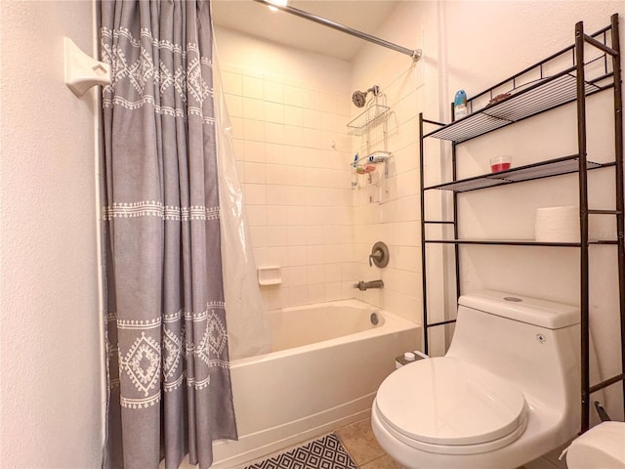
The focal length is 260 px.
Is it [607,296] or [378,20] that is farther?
[378,20]

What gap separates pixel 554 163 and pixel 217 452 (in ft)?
5.66

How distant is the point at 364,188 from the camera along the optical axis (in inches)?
80.5

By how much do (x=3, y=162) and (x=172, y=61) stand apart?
791 millimetres

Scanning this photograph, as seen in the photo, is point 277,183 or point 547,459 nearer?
point 547,459

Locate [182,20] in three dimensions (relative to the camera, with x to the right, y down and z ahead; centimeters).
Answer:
(-55, -90, 108)

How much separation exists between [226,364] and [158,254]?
0.55 meters

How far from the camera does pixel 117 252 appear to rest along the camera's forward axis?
93 centimetres

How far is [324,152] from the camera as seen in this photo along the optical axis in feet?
6.89

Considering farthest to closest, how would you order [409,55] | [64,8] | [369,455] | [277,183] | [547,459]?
[277,183], [409,55], [369,455], [547,459], [64,8]

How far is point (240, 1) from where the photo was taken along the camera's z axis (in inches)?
62.4

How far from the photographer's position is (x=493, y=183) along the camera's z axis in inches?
45.4

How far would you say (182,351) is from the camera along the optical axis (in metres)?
1.05

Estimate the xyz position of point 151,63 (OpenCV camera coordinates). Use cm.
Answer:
(-63, -66, 100)

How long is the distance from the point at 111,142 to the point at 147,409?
3.24ft

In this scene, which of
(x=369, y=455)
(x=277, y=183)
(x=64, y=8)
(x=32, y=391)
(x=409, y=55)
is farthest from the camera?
(x=277, y=183)

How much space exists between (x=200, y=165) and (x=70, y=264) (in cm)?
53

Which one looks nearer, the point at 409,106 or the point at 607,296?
the point at 607,296

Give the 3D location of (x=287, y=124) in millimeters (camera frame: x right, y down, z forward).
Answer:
(-191, -841, 1968)

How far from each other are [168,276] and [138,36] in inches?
38.5

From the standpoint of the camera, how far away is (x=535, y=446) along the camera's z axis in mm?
748

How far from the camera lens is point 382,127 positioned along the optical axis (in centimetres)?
183

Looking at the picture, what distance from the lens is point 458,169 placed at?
1.34 m
